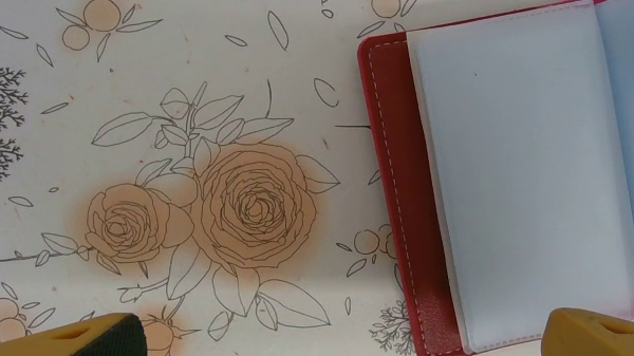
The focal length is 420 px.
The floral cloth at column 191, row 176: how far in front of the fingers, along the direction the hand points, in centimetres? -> 5.1
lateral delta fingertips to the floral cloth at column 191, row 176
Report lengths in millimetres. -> left: 48
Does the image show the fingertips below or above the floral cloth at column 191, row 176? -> below
